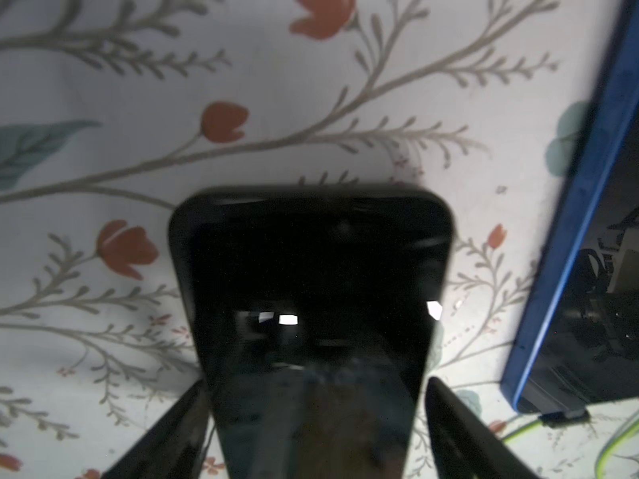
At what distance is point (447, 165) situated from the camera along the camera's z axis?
0.07m

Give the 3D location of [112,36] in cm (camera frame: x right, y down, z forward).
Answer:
(-4.2, -3.8, 5.3)

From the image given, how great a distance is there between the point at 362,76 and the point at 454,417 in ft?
0.28

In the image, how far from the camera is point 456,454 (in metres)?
0.07

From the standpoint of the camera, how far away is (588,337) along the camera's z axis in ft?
0.32

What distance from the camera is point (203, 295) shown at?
0.243 ft

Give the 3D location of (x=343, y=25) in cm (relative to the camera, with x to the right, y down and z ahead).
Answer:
(0.5, -4.3, 5.7)

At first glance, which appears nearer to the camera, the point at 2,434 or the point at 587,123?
the point at 587,123

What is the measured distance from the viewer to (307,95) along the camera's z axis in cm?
6.2

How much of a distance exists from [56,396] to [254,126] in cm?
10.7

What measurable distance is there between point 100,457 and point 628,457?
0.27 meters

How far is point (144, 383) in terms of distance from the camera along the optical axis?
9.0cm

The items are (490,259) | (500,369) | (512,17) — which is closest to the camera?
(512,17)

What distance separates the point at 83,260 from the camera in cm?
7.1

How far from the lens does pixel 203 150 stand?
6.4cm

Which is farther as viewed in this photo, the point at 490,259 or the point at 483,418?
the point at 483,418

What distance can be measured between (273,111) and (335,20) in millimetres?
22
